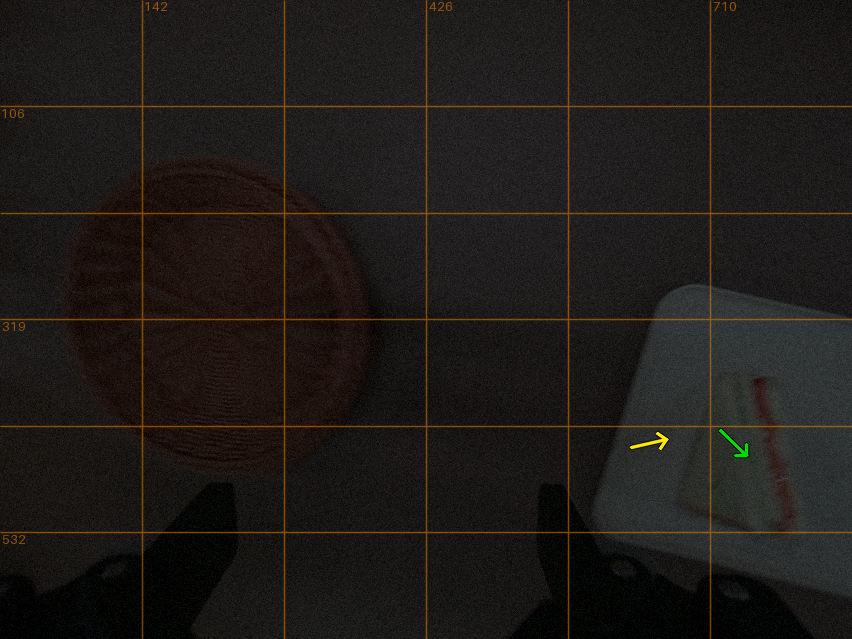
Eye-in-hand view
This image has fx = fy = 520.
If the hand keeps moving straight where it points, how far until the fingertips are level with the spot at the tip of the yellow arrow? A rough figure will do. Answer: In the pointing direction, the distance still to close between the jaws and the spot at the tip of the yellow arrow is 32 cm.
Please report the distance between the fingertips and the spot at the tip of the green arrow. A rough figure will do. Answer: Right now, the spot at the tip of the green arrow is 39 cm from the gripper tips.
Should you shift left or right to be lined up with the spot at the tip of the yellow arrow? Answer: From the hand's current position, the spot at the tip of the yellow arrow is to the right.
